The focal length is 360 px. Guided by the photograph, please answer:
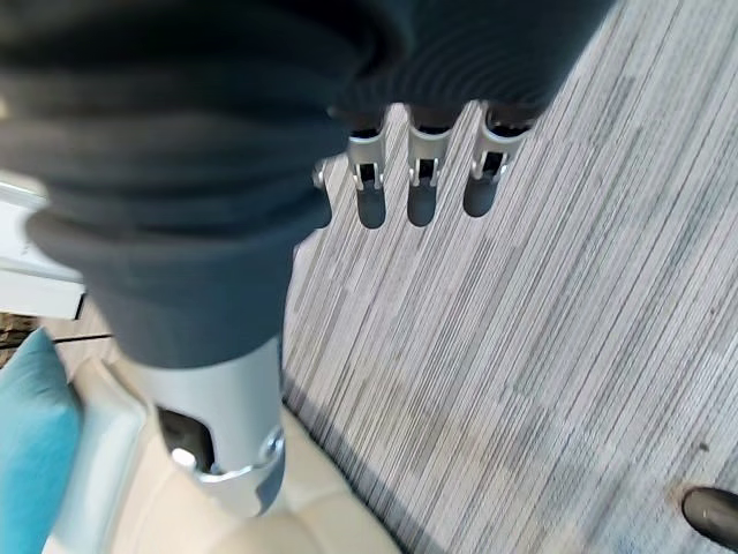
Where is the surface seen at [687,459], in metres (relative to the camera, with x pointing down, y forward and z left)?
(0.205, 0.449, -0.416)

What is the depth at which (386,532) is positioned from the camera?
2.370 feet

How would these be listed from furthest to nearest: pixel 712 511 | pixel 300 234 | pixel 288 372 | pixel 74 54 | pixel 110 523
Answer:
pixel 288 372
pixel 110 523
pixel 712 511
pixel 300 234
pixel 74 54

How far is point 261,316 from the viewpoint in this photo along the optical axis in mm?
64

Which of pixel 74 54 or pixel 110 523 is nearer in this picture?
pixel 74 54

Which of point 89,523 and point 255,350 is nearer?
point 255,350

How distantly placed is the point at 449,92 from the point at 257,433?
0.09 meters

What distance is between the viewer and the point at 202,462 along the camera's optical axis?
0.262 feet

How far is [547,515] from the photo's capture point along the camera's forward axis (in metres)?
0.54

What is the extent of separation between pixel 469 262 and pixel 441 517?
0.46 meters

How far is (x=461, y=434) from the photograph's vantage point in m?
0.65

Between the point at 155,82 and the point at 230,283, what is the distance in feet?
0.09

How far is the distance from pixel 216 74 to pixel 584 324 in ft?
2.05

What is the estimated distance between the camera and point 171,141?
4.3 cm

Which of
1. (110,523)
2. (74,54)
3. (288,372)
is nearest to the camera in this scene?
(74,54)

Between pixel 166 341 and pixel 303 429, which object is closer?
pixel 166 341

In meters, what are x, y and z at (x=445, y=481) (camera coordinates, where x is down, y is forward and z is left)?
(0.336, 0.657, -0.167)

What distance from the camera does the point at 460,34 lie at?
0.169 ft

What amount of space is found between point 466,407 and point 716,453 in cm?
32.1

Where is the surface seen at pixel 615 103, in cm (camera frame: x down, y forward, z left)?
(-29.7, 56.7, -40.8)

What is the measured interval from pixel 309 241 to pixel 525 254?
597 millimetres

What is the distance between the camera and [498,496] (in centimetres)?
59.2

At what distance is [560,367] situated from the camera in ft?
1.83
